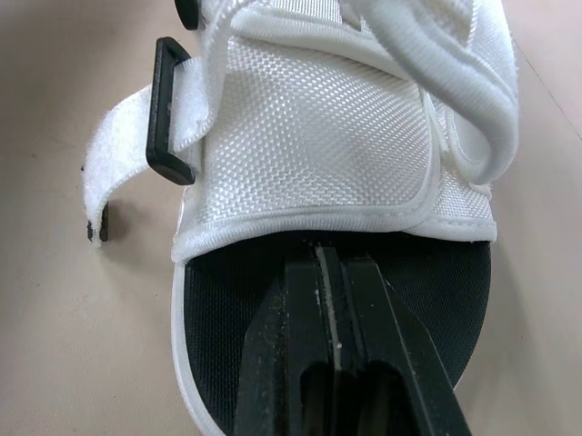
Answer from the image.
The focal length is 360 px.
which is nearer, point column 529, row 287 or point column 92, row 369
point column 92, row 369
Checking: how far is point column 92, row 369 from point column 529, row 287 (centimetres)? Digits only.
17.2
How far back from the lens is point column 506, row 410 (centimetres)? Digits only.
12.8
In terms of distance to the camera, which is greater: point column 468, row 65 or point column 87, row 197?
point column 87, row 197
